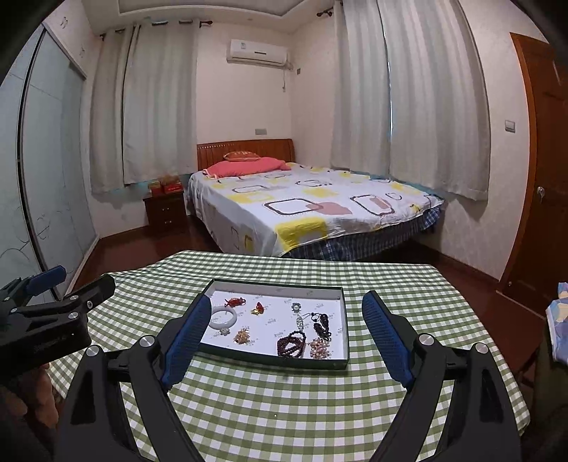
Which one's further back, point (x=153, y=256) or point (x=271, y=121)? point (x=271, y=121)
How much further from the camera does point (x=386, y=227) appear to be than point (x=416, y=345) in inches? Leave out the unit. 39.4
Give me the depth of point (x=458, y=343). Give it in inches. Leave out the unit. 12.5
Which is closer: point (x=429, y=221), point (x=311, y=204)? point (x=311, y=204)
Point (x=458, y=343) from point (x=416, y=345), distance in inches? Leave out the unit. 17.4
